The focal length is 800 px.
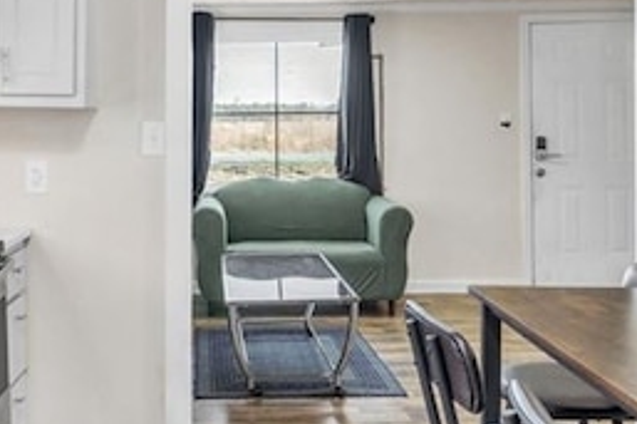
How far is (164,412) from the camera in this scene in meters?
3.07

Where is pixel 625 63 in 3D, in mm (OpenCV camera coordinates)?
(2237, -1124, 6201)

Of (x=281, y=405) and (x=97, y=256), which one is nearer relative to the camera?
(x=97, y=256)

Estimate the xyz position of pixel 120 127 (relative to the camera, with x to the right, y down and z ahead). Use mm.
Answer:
(-762, -322, 2958)

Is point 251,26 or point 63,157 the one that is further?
point 251,26

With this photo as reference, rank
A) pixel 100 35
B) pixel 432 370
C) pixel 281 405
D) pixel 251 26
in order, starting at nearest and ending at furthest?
pixel 432 370
pixel 100 35
pixel 281 405
pixel 251 26

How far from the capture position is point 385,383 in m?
4.21

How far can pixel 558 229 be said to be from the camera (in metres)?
6.27

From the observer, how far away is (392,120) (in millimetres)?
6235

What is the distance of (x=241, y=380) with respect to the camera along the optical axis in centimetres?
415

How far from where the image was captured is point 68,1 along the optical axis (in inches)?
104

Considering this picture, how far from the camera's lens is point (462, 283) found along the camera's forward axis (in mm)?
6356

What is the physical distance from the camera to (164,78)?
9.68ft

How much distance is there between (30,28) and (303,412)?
2.12 m

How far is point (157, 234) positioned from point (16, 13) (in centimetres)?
97

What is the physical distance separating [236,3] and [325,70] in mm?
906

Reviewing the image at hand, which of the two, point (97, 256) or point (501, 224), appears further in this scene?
point (501, 224)

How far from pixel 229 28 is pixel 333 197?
152 centimetres

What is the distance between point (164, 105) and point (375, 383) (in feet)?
6.43

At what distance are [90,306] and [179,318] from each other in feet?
1.13

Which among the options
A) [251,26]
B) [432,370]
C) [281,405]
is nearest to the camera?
[432,370]

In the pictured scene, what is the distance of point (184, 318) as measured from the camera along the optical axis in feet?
9.97

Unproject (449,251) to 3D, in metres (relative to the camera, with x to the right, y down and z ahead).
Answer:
(0.97, 0.28, 6.36)
